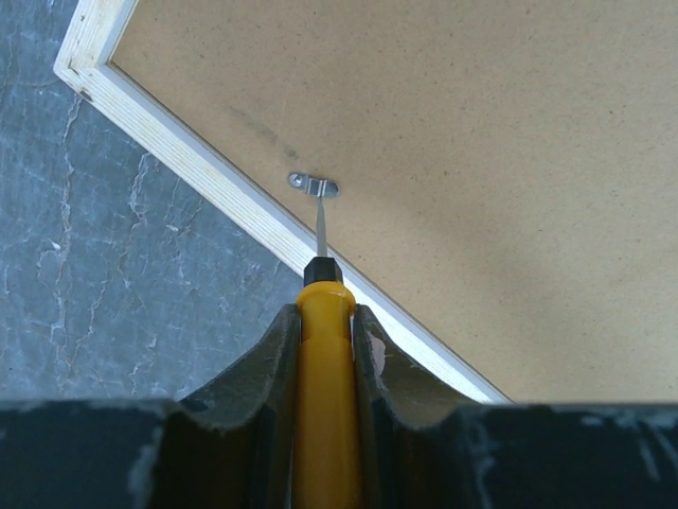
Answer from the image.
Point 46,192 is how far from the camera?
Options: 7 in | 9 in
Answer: 9 in
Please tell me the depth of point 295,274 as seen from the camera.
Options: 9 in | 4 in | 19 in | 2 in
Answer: 9 in
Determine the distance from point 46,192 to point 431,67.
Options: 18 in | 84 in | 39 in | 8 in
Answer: 8 in
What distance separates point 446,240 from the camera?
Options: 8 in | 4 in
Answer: 8 in
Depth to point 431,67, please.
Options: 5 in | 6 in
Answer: 6 in
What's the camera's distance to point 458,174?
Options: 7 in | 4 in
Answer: 7 in
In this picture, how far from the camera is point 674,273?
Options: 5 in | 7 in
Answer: 7 in
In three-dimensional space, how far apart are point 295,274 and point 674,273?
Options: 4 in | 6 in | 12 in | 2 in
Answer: 6 in
